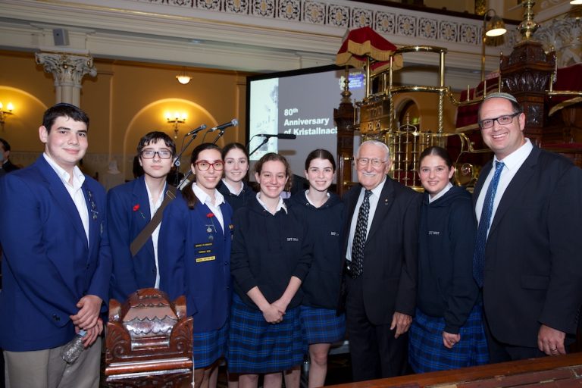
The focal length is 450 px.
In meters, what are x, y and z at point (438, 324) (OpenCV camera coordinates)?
(0.81, 0.72, 2.48)

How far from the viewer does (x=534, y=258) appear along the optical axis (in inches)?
80.2

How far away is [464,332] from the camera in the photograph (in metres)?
2.47

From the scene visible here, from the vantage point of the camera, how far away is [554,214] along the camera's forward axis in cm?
198

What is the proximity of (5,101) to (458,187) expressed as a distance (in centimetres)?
1097

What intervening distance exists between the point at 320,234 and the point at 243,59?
21.1 ft

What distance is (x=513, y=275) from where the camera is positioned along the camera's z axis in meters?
2.07

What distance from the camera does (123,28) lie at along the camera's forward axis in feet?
23.6

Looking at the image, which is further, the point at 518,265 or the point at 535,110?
the point at 535,110

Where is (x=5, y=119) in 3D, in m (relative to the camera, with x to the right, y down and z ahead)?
(-6.49, -1.70, 10.31)

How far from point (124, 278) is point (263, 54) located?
22.5 ft

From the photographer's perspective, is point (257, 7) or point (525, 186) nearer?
point (525, 186)

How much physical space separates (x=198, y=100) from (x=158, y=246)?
9.68m

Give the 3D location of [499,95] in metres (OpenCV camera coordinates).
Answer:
(1.02, -0.48, 2.22)

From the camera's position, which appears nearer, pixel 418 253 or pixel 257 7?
pixel 418 253

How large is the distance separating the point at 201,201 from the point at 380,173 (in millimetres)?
1042

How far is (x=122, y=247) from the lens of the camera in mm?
2400

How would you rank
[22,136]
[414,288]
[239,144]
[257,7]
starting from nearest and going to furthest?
[414,288] → [239,144] → [257,7] → [22,136]

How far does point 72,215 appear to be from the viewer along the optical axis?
207cm

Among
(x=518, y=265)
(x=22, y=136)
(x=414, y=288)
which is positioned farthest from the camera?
(x=22, y=136)

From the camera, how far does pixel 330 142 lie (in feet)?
23.4

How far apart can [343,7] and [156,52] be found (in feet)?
11.3

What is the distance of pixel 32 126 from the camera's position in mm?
10531
